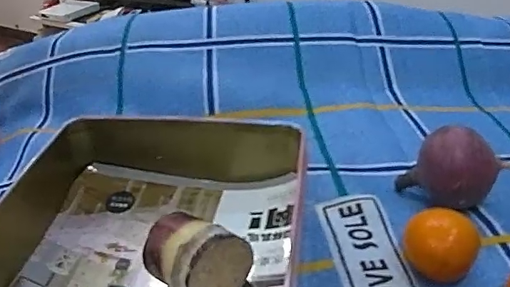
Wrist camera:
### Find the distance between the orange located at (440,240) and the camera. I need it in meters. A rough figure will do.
Depth: 0.20 m.

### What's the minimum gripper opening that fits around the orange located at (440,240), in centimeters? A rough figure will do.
Somewhere near 4 cm.

